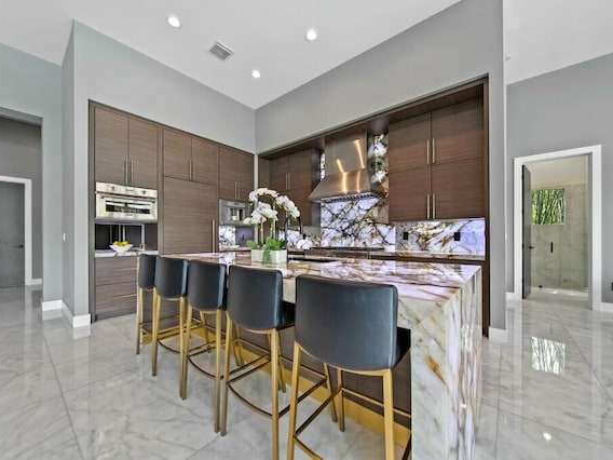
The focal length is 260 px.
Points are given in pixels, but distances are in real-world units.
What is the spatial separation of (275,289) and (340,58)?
3.60 metres

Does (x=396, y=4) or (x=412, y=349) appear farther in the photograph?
(x=396, y=4)

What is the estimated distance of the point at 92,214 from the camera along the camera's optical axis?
3.05 m

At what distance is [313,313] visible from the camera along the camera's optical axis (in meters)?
1.00

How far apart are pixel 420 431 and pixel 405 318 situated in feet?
1.17

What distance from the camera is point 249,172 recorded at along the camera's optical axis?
4.98 meters

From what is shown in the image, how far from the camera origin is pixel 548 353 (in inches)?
90.6

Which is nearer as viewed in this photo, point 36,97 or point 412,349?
point 412,349

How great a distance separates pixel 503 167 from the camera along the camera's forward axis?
2487 mm

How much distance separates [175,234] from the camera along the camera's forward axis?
12.4 feet

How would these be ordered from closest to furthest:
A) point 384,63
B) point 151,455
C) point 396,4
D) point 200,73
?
point 151,455, point 396,4, point 384,63, point 200,73

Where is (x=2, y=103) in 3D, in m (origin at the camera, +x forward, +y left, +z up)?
(3.21, 3.80, 1.58)

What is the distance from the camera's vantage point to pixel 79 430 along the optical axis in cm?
138

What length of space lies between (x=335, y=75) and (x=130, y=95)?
2.78 metres

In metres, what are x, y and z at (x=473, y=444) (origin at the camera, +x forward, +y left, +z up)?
(1.25, -0.79, -1.02)

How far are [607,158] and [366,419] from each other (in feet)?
15.6

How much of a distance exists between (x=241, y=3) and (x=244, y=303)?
310 centimetres

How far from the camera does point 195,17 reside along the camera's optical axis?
2886mm

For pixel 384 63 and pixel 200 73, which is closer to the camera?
pixel 384 63

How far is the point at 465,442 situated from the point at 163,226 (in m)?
3.84

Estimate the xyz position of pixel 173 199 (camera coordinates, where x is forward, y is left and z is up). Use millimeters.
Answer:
(3792, 1953, 449)

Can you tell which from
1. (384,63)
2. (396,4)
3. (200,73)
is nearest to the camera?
(396,4)

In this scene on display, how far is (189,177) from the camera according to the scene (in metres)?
4.00
